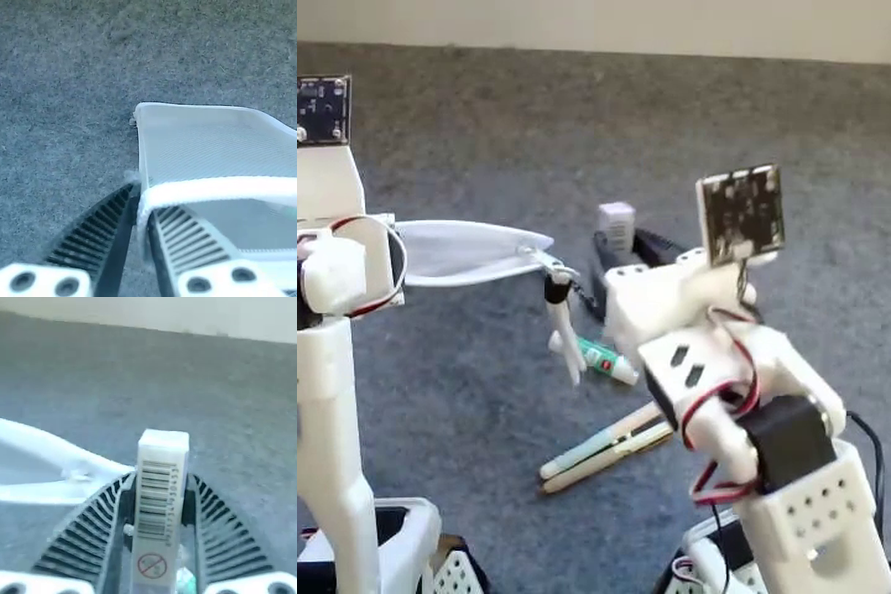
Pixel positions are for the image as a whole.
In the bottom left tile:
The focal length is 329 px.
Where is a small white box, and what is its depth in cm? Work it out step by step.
Pixel: (163, 462)
Endpoints: (135, 511), (181, 514)
Size in the image = sqrt((181 - 135)^2 + (514 - 511)^2) = 46 px
Physical size: about 1.7 cm
Depth = focal length * physical size / size in the image = 329 * 1.7 / 46 = 12.2 cm
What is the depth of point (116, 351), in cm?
52.1
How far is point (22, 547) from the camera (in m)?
0.333
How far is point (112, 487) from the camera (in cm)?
11.8
